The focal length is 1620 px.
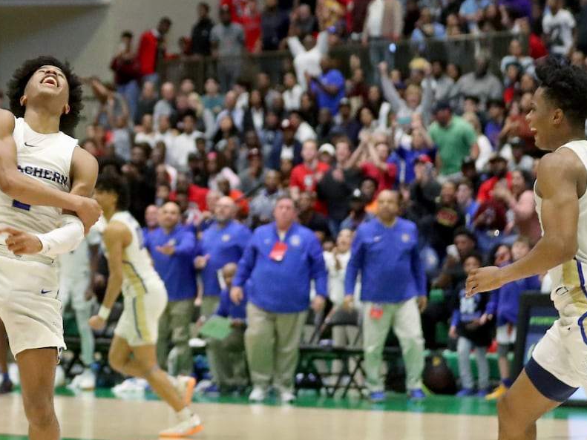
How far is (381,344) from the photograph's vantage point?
16.5 metres

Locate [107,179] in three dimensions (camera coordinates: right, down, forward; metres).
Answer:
(-1.42, -0.31, 12.24)

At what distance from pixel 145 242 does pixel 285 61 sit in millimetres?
6488

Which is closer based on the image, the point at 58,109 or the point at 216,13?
the point at 58,109

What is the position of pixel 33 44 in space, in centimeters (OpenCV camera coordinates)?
(-445, -302, 2747)

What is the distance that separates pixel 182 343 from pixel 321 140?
180 inches

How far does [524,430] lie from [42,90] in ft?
7.80

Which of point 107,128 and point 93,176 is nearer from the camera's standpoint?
point 93,176

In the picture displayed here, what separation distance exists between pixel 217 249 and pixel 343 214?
212 centimetres

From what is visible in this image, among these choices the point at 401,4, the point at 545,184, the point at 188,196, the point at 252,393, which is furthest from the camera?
the point at 401,4

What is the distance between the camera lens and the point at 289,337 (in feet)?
54.7

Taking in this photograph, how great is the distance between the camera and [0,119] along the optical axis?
6434 mm

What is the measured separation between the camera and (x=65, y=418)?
1372 centimetres

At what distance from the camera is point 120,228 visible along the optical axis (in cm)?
1261

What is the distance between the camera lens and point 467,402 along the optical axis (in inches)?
631

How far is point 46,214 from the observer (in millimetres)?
6561

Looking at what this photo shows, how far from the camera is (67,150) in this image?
6584mm

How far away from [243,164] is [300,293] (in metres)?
5.34

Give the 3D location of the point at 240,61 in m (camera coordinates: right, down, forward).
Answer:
(-0.80, -2.38, 24.27)

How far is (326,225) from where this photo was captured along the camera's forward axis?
1885 cm

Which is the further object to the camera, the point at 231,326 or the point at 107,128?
the point at 107,128

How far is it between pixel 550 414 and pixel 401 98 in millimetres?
7485

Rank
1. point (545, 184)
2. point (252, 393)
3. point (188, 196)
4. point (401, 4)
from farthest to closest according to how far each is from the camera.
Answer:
point (401, 4), point (188, 196), point (252, 393), point (545, 184)
